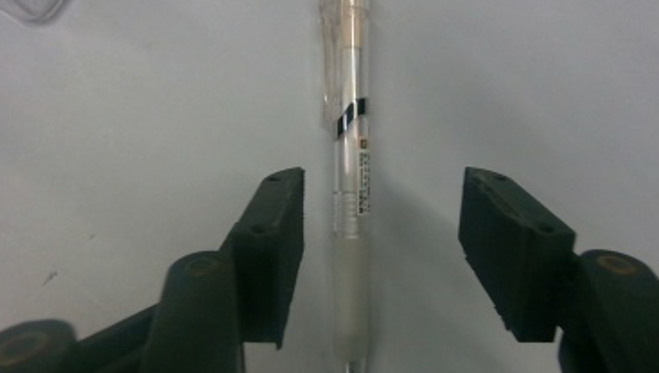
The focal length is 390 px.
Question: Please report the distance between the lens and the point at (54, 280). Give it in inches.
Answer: Estimated at 5.3 inches.

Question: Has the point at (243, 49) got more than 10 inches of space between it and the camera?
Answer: No

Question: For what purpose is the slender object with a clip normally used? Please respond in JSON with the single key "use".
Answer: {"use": "writing"}

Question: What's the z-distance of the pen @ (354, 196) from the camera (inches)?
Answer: Estimated at 5.1 inches.

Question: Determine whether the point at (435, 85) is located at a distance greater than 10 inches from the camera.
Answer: No

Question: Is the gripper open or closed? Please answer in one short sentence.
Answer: The gripper is open.

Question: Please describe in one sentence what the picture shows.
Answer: The picture shows a clear and whitish pen with dark stripes lying on a plain pale surface, with the dark jaws of a gripper on either side of it.

